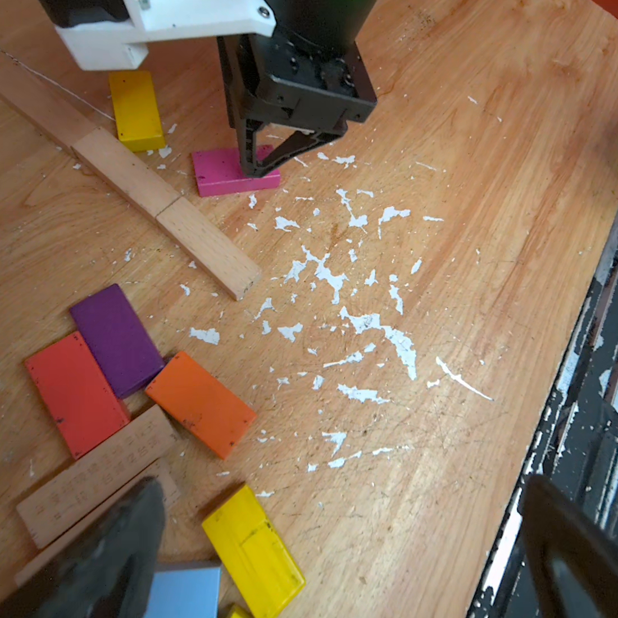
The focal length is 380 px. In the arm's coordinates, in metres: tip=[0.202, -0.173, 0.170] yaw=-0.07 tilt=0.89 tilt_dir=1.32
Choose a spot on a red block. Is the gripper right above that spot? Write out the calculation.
Red block: pixel (87, 412)
Spot straight below the gripper: (289, 469)
Offset right in the image ≈ -0.116 m
Offset up in the image ≈ 0.029 m
Image right, in the arm's axes = (cos(yaw), sin(yaw)) = (cos(-0.07), sin(-0.07)) = (0.998, -0.070)
Image up, in the arm's axes = (-sin(yaw), cos(yaw)) = (0.070, 0.998)
Move = offset right * image right + offset up * image up = -0.116 * (0.998, -0.070) + 0.029 * (0.070, 0.998) = (-0.114, 0.037) m
New position = tip + move = (0.202, -0.173) + (-0.114, 0.037) = (0.088, -0.136) m
Length of the move = sqrt((-0.114)^2 + 0.037^2) = 0.120 m
Lined up (within 0.02 m)? 0.120 >= 0.02, so no
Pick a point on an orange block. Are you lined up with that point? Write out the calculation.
Orange block: pixel (185, 391)
Spot straight below the gripper: (289, 469)
Offset right in the image ≈ -0.066 m
Offset up in the image ≈ 0.040 m
Image right, in the arm's axes = (cos(yaw), sin(yaw)) = (cos(-0.07), sin(-0.07)) = (0.998, -0.070)
Image up, in the arm's axes = (-sin(yaw), cos(yaw)) = (0.070, 0.998)
Move = offset right * image right + offset up * image up = -0.066 * (0.998, -0.070) + 0.040 * (0.070, 0.998) = (-0.063, 0.045) m
New position = tip + move = (0.202, -0.173) + (-0.063, 0.045) = (0.139, -0.128) m
Length of the move = sqrt((-0.063)^2 + 0.045^2) = 0.077 m
Lined up (within 0.02 m)? 0.077 >= 0.02, so no
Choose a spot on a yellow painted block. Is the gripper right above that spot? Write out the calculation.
Yellow painted block: pixel (267, 576)
Spot straight below the gripper: (289, 469)
Offset right in the image ≈ -0.012 m
Offset up in the image ≈ -0.048 m
Image right, in the arm's axes = (cos(yaw), sin(yaw)) = (cos(-0.07), sin(-0.07)) = (0.998, -0.070)
Image up, in the arm's axes = (-sin(yaw), cos(yaw)) = (0.070, 0.998)
Move = offset right * image right + offset up * image up = -0.012 * (0.998, -0.070) + (-0.048) * (0.070, 0.998) = (-0.015, -0.047) m
New position = tip + move = (0.202, -0.173) + (-0.015, -0.047) = (0.187, -0.220) m
Length of the move = sqrt((-0.015)^2 + (-0.047)^2) = 0.049 m
Lined up (within 0.02 m)? 0.049 >= 0.02, so no
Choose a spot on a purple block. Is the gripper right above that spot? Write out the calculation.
Purple block: pixel (106, 318)
Spot straight below the gripper: (289, 469)
Offset right in the image ≈ -0.117 m
Offset up in the image ≈ 0.080 m
Image right, in the arm's axes = (cos(yaw), sin(yaw)) = (cos(-0.07), sin(-0.07)) = (0.998, -0.070)
Image up, in the arm's axes = (-sin(yaw), cos(yaw)) = (0.070, 0.998)
Move = offset right * image right + offset up * image up = -0.117 * (0.998, -0.070) + 0.080 * (0.070, 0.998) = (-0.111, 0.088) m
New position = tip + move = (0.202, -0.173) + (-0.111, 0.088) = (0.091, -0.085) m
Length of the move = sqrt((-0.111)^2 + 0.088^2) = 0.142 m
Lined up (within 0.02 m)? 0.142 >= 0.02, so no
